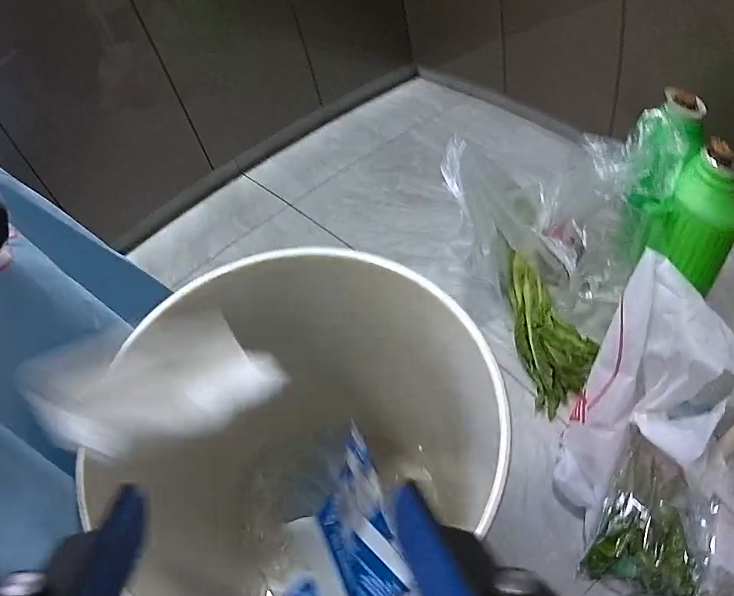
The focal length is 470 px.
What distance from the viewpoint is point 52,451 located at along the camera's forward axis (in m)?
0.179

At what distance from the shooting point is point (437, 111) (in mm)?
1183

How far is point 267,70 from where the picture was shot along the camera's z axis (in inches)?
39.13

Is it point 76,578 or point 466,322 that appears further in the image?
point 466,322

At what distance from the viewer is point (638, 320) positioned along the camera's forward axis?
19.78 inches

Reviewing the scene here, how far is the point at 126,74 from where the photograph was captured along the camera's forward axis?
2.538ft

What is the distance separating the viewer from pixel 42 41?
616mm

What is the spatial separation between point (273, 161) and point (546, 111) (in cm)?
69.0

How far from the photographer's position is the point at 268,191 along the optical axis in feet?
3.443

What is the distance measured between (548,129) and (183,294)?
110.3 cm

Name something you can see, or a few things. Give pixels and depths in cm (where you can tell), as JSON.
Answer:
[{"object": "tissue", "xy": [155, 388]}, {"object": "wrapper", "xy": [355, 550]}, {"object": "bin", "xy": [494, 396], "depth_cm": 18.1}, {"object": "white plastic bag", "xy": [663, 381], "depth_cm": 49.0}]

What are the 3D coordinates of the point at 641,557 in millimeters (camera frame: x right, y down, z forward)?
(367, 298, 460)

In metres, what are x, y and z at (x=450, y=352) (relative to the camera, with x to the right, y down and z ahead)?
(0.041, 0.025, 0.225)

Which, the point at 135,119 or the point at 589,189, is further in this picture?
the point at 135,119

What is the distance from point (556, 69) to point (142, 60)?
879 millimetres

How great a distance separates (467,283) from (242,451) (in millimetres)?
574

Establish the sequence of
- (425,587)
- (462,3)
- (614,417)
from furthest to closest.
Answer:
(462,3) → (614,417) → (425,587)

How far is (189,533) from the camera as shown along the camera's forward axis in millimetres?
257
